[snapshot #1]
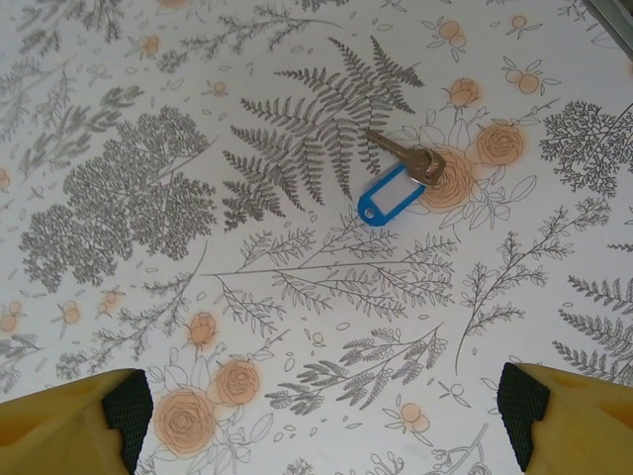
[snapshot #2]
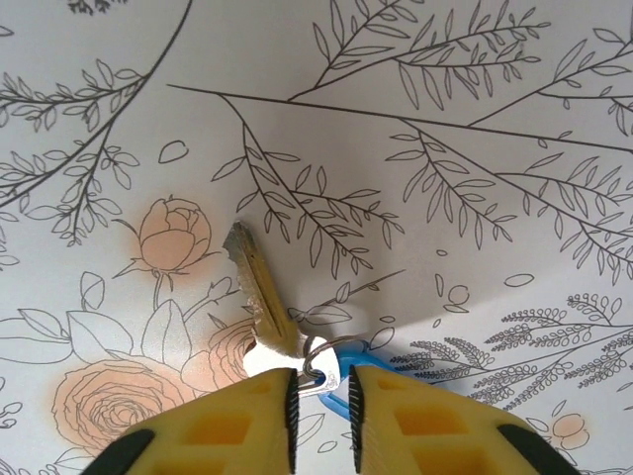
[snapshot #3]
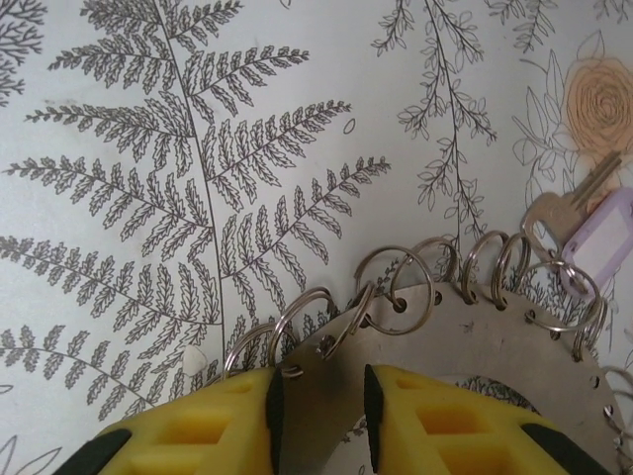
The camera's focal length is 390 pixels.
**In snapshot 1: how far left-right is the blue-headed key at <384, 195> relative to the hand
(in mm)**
It comes to 39 mm right.

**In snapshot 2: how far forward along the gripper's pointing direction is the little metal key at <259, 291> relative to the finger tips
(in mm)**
Close to 12 mm.

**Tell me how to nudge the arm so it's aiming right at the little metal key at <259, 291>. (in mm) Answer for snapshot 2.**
16 mm left and 19 mm up to line up with the little metal key at <259, 291>.

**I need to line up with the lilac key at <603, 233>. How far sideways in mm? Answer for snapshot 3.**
99 mm right.

